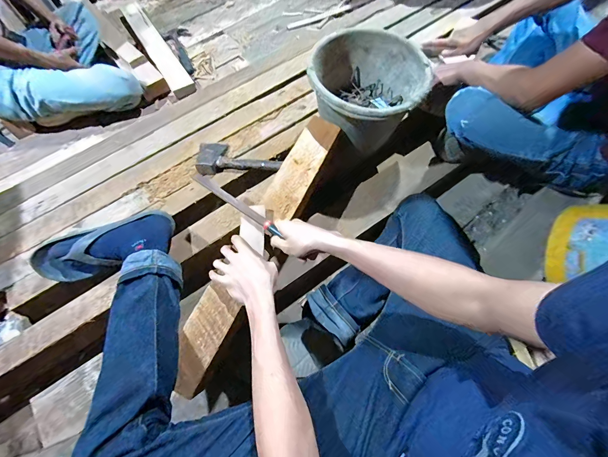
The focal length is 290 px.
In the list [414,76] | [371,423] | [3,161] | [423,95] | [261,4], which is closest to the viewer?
[371,423]

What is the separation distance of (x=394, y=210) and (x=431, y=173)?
0.636 ft

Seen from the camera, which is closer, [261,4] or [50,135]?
[50,135]

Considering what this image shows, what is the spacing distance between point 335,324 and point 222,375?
0.292 meters

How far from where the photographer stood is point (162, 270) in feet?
1.896

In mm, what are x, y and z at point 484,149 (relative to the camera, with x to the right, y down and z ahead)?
(440, -192, 706)

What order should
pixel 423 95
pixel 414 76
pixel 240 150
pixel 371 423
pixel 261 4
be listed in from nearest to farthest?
pixel 371 423
pixel 423 95
pixel 414 76
pixel 240 150
pixel 261 4

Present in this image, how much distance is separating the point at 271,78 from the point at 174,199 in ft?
1.733

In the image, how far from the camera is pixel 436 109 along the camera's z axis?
89.4 centimetres

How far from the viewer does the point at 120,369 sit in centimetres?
45.2

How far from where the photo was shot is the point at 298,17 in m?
1.421

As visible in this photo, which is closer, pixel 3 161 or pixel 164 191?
pixel 164 191

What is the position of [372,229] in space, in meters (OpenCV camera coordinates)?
(0.184, 0.002, 0.787)

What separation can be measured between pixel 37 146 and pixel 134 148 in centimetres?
56.1

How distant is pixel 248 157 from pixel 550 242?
30.92 inches

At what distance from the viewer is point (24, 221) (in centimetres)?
75.8

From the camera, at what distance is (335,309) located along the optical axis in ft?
2.136

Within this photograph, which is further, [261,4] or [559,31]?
[261,4]

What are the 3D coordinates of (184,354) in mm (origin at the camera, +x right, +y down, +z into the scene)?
(-214, 225, 519)

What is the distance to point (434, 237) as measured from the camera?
65.8 centimetres

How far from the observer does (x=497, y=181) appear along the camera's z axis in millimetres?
913

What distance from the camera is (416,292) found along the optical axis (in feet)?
1.401

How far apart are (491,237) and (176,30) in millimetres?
1610
